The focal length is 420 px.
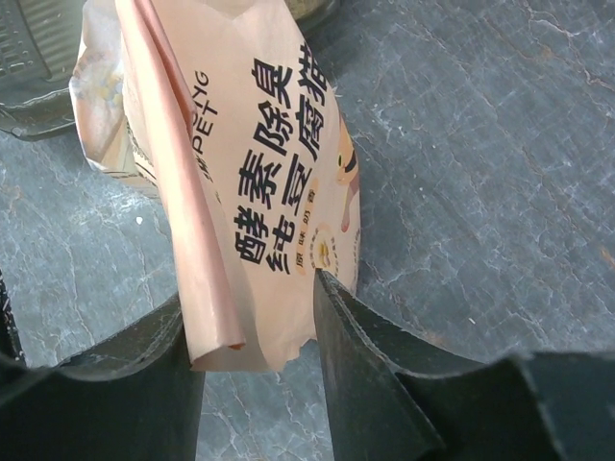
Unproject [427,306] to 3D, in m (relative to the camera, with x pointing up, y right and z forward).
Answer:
(-0.069, 0.106, 0.383)

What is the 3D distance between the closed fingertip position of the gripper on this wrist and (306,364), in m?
0.251

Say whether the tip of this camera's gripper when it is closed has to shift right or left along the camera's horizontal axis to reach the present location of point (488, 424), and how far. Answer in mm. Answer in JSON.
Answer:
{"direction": "right", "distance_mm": 33}

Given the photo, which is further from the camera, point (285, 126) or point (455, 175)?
point (455, 175)

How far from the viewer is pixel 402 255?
15.24 inches

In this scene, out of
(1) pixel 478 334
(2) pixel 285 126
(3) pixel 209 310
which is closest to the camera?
(3) pixel 209 310

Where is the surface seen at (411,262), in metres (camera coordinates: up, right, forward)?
(-0.029, 0.094, 0.387)

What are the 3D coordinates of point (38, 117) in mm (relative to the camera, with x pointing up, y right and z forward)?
(95, -224, 324)

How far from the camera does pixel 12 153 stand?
39.6cm

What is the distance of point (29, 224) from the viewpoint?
388mm

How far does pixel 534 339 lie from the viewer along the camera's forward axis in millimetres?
380

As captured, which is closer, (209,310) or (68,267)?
(209,310)

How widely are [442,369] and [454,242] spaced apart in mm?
339

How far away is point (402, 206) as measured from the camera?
392mm

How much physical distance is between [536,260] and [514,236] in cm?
2.8

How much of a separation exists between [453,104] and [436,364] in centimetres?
37.7

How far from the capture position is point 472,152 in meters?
0.398

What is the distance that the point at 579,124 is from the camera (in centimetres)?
40.1

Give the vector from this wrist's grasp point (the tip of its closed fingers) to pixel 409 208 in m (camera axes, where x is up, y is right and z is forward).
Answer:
(0.038, 0.110, 0.243)

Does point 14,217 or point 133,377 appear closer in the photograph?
point 133,377

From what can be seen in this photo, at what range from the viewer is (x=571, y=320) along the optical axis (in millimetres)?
383

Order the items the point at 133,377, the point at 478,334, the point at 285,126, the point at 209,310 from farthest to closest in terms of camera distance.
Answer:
the point at 478,334
the point at 285,126
the point at 209,310
the point at 133,377

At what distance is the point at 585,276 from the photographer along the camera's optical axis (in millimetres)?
387

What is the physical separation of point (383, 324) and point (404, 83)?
35.5cm

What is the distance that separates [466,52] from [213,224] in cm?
38.3

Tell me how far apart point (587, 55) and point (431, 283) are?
25.9 centimetres

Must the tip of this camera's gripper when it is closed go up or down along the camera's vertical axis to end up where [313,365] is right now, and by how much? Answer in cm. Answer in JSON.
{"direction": "down", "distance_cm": 10.4}
